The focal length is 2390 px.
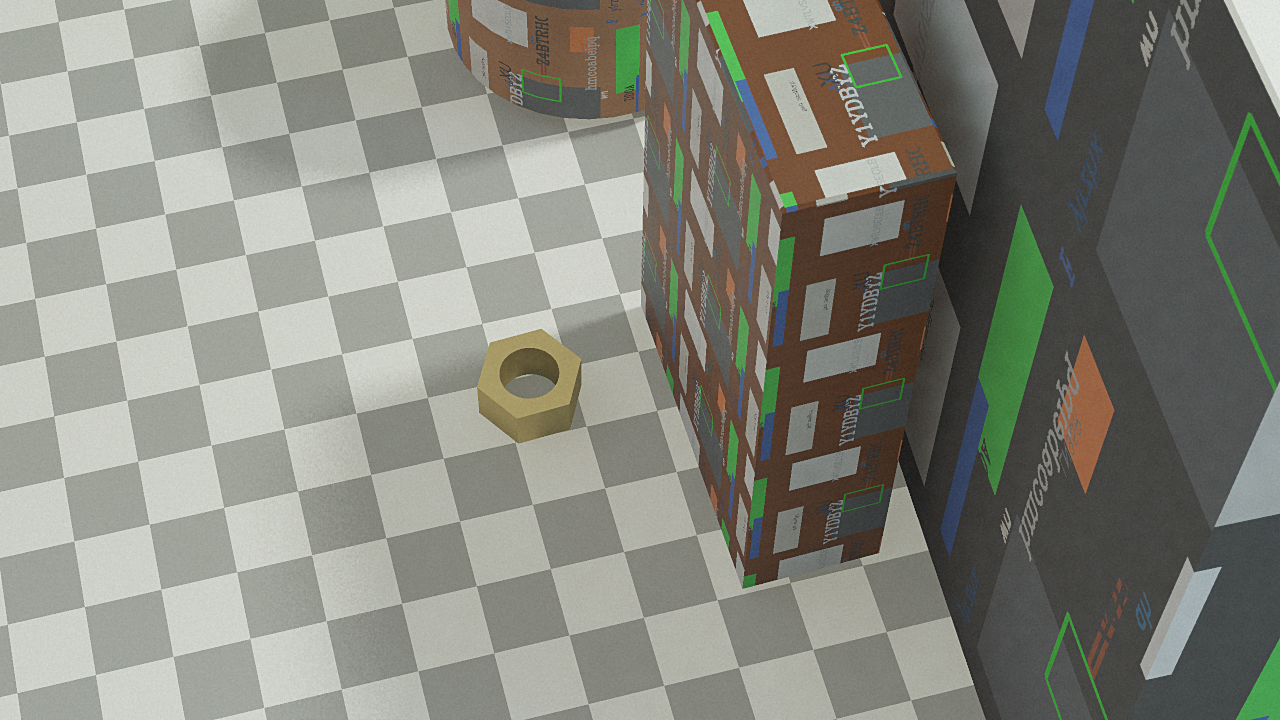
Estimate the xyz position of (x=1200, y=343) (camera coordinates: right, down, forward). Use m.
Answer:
(0.097, -0.003, 0.414)

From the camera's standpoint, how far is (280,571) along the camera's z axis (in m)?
0.632

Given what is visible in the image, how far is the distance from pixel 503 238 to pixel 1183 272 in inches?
12.09

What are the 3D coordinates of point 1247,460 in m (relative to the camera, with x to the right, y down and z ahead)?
(0.103, 0.017, 0.405)

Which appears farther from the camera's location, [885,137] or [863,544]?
[863,544]

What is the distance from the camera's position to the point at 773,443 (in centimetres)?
56.9

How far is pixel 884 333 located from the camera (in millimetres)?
541

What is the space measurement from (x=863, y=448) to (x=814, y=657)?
2.64 inches

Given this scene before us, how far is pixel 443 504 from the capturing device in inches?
25.35

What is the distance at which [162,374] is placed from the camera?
0.665m

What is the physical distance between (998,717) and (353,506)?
180mm

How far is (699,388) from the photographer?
0.622 m

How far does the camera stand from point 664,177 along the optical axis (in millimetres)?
600

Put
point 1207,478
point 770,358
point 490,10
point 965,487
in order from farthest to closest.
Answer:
1. point 490,10
2. point 965,487
3. point 770,358
4. point 1207,478

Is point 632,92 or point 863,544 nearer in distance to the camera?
point 863,544

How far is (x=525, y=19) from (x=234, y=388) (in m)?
0.132

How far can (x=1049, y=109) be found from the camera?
47.0 cm
